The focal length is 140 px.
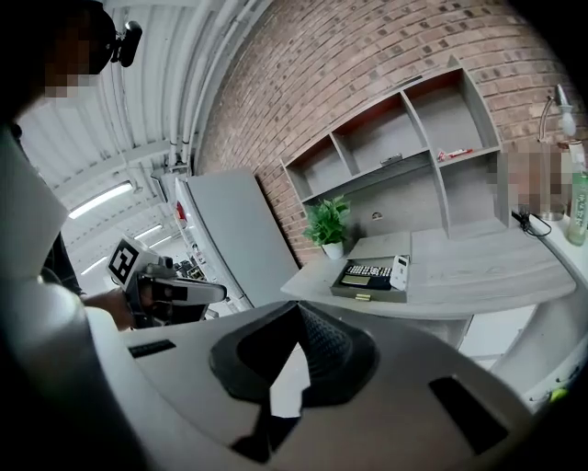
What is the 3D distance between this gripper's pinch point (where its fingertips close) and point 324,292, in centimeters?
42.7

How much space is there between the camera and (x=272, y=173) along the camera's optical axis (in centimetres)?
100.1

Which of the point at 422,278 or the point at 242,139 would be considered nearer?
the point at 422,278

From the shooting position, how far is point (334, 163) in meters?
0.67

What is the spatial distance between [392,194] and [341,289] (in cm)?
49.0

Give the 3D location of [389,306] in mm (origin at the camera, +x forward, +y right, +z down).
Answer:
(305, 245, 191)

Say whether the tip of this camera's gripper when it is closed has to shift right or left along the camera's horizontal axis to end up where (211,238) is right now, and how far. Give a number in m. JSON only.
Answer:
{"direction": "left", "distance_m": 0.523}

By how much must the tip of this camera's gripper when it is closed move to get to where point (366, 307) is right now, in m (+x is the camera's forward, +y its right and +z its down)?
(0.240, 0.204, 0.155)

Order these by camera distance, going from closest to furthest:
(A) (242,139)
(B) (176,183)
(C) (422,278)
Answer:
(C) (422,278)
(B) (176,183)
(A) (242,139)

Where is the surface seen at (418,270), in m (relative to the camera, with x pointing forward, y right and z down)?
(0.348, 0.383, 0.114)

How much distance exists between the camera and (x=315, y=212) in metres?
0.62

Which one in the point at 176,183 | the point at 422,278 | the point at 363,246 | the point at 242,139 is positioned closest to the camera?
the point at 422,278

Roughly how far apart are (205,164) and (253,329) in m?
2.53

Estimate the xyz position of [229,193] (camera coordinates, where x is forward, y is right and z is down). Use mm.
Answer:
(895, -475, -289)

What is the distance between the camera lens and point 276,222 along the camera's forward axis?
1.23 metres

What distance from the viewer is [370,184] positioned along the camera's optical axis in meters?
0.59

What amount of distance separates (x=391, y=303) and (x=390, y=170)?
0.52 metres

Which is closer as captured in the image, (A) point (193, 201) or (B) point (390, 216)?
(B) point (390, 216)

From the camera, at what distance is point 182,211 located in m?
0.83

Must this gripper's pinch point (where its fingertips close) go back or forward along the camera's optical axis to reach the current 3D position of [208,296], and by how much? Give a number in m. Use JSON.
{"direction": "forward", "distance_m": 0.063}

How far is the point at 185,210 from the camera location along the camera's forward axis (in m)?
0.79

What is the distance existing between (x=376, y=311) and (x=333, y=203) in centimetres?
42.2

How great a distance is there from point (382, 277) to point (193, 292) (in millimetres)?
472

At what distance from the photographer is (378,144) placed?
19.52 inches

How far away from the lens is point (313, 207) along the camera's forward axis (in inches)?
24.08

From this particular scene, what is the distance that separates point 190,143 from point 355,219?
227.1 centimetres

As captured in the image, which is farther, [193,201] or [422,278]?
[193,201]
